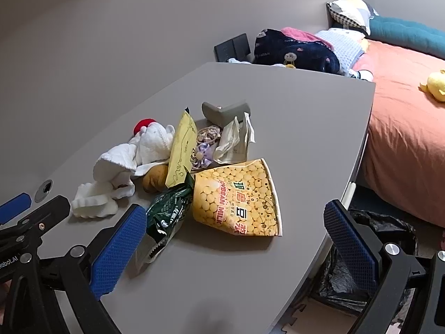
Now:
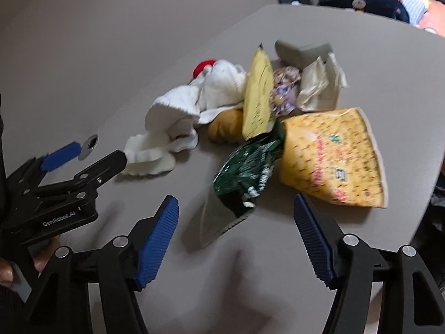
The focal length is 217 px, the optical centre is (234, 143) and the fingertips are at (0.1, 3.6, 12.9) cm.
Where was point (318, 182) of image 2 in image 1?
[220, 219]
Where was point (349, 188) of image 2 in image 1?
[248, 222]
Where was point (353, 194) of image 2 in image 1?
[252, 227]
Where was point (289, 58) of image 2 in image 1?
[213, 118]
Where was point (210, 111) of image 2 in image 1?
[145, 165]
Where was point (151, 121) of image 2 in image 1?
[97, 172]
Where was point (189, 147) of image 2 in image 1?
[128, 195]
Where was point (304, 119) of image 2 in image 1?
[214, 171]
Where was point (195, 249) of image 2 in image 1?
[134, 276]
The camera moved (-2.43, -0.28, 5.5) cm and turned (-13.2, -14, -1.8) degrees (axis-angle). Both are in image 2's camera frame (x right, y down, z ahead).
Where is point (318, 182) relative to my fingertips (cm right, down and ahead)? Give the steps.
In image 1: (220, 219)
Lens distortion: too large to triangulate
Depth by eye: about 13.9 cm
Right of the camera: about 5.7 cm
Down from the camera: about 2.7 cm
From the fingertips = (right, down, depth) - fingertips = (5.7, 2.7, 13.9) - (0.1, 3.6, 12.9) = (5.6, -0.9, 1.0) cm
Between the fingers? no
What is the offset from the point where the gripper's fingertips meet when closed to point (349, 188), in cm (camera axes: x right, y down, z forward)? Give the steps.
In image 1: (248, 222)
Lens distortion: too large to triangulate
Depth by eye: about 13.7 cm
Right of the camera: about 8.2 cm
Down from the camera: about 3.2 cm
From the fingertips = (right, down, depth) - fingertips = (8.2, 3.2, 13.7) - (0.1, 3.6, 12.9) = (8.1, -0.4, 0.8) cm
Between the fingers? no
